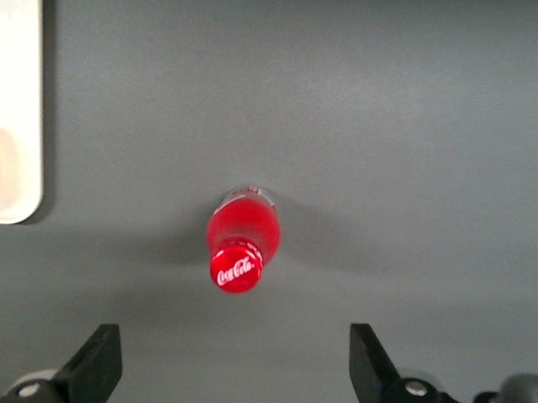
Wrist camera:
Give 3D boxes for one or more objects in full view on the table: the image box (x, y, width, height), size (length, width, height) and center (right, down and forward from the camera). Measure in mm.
1. red coca-cola bottle: [206, 187, 74, 106], [44, 41, 175], [-17, 13, 284] mm

